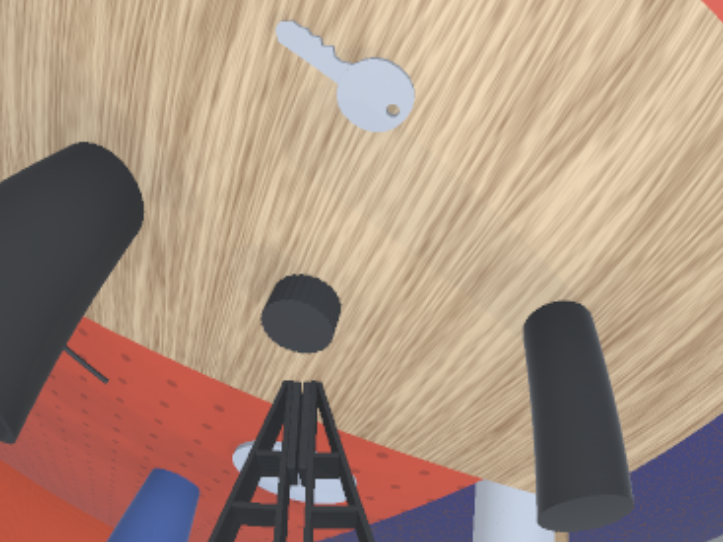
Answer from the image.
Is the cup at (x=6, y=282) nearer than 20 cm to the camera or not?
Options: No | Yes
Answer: Yes
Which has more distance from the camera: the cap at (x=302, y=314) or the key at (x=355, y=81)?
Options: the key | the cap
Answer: the cap
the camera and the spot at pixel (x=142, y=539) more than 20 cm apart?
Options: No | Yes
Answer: Yes
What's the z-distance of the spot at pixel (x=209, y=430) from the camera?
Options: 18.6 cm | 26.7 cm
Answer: 26.7 cm
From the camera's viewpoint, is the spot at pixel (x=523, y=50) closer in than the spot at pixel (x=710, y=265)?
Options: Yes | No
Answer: Yes
